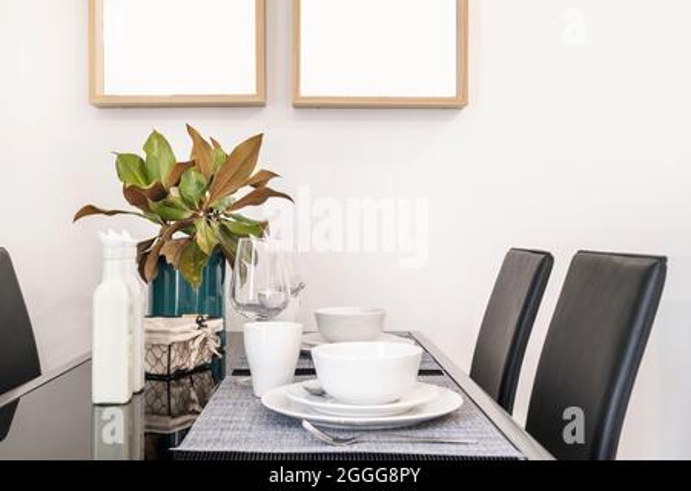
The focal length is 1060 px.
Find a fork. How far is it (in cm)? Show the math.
Location: (380, 439)
Edge pixels: (303, 427), (476, 442)
Size in pixels = √((476 - 303)² + (442 - 427)²) = 174 px
Real size ≈ 22.0 cm
Depth = focal length · real size / size in pixels = 1060 · 22.0 / 174 = 134.0 cm
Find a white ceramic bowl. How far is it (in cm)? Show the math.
Location: (367, 370)
Edge pixels: (315, 369), (416, 370)
Size in pixels = √((416 - 315)² + (370 - 369)²) = 101 px
Real size ≈ 13.4 cm
Depth = focal length · real size / size in pixels = 1060 · 13.4 / 101 = 140.6 cm
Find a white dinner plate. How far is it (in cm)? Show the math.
Location: (364, 422)
Edge pixels: (261, 402), (455, 410)
Size in pixels = √((455 - 261)² + (410 - 402)²) = 194 px
Real size ≈ 26.3 cm
Depth = focal length · real size / size in pixels = 1060 · 26.3 / 194 = 143.7 cm
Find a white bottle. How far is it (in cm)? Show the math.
Location: (112, 327)
Edge pixels: (111, 402), (112, 235)
Size in pixels = √((112 - 111)² + (402 - 235)²) = 167 px
Real size ≈ 24.3 cm
Depth = focal length · real size / size in pixels = 1060 · 24.3 / 167 = 154.2 cm
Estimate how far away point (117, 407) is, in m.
1.547
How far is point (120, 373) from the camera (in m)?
1.539
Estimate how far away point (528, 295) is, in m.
2.053
